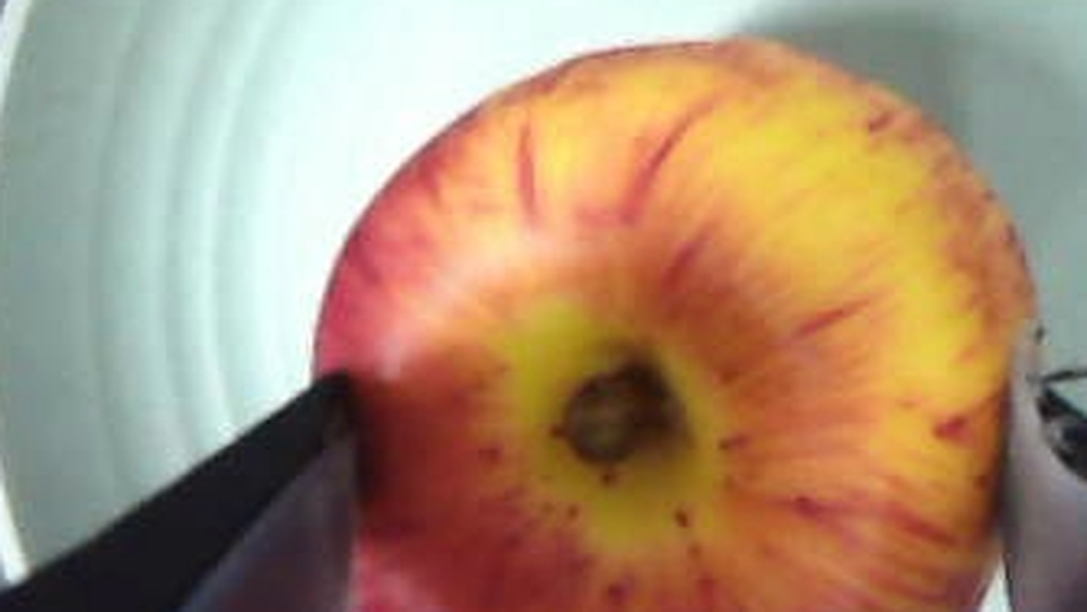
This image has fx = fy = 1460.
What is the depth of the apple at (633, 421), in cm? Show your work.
Actual span ≈ 5.6 cm
Edge pixels: (367, 467), (1018, 357)
Apparent span = √((1018 - 367)² + (467 - 357)²) = 660 px
Depth = focal length × actual span / apparent span = 1460 × 5.6 / 660 = 12.4 cm
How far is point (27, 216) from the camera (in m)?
0.186
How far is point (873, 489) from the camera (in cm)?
11.8
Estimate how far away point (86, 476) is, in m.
0.189
